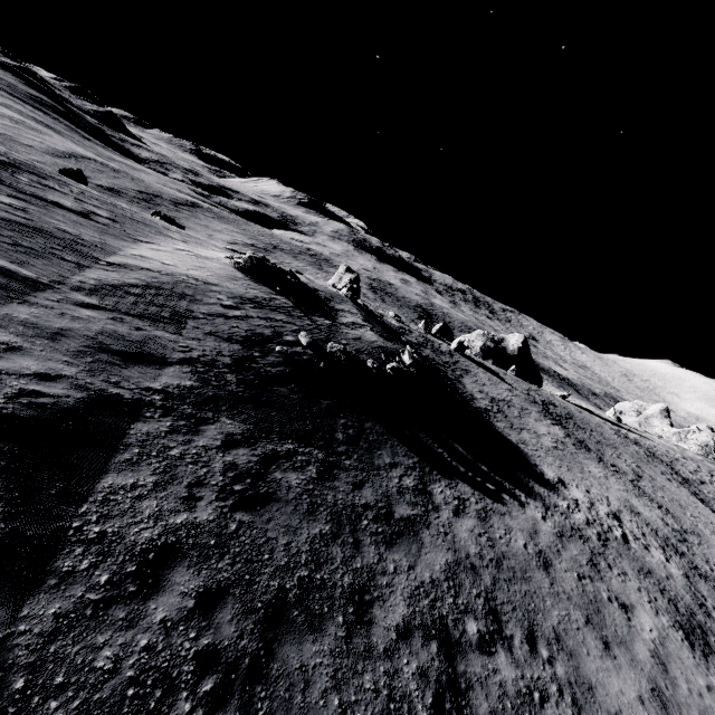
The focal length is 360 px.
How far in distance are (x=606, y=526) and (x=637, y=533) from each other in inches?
107

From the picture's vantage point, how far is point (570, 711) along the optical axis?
786 cm

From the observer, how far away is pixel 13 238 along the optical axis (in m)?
12.0

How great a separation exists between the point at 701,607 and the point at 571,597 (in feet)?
27.9

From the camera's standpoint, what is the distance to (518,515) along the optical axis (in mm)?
14758

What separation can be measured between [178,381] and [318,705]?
27.3 ft

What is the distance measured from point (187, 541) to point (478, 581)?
8089 mm

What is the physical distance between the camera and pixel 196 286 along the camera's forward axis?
54.0 ft

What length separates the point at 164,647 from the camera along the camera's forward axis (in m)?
4.89

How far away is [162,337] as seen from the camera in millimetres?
12102

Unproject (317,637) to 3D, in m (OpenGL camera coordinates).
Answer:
(-0.70, -4.93, -6.30)

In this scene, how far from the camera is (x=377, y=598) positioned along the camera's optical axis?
784cm

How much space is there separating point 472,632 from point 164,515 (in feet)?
24.3

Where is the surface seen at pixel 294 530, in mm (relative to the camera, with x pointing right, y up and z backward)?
(-1425, -3896, -8070)

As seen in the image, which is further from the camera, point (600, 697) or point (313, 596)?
point (600, 697)

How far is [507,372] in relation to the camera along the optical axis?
50.1 m

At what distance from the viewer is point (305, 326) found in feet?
61.3

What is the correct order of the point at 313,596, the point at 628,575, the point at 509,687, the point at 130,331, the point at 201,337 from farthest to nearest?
1. the point at 628,575
2. the point at 201,337
3. the point at 130,331
4. the point at 509,687
5. the point at 313,596

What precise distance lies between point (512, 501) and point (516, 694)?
8789 millimetres

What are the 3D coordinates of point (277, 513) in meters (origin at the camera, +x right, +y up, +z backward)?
(-1.83, -3.57, -8.20)

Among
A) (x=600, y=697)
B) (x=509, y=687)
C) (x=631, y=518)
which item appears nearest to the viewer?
(x=509, y=687)

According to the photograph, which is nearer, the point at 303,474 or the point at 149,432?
the point at 149,432

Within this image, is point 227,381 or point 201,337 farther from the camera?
point 201,337
